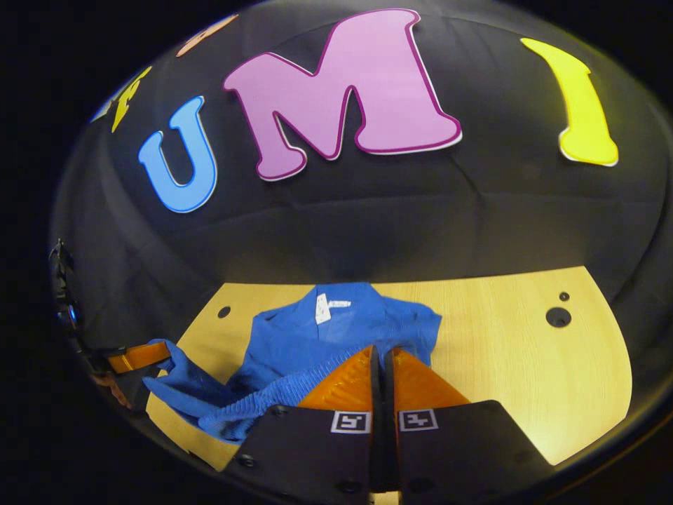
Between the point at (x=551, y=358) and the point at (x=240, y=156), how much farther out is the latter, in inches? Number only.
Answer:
7.3
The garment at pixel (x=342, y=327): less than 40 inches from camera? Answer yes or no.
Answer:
yes
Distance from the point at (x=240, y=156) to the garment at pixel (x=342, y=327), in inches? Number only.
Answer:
17.1
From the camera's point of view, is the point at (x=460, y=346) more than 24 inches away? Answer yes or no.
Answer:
no
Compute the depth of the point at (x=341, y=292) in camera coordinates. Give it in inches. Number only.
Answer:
20.4
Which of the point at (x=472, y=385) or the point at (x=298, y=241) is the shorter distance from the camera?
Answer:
point at (x=472, y=385)
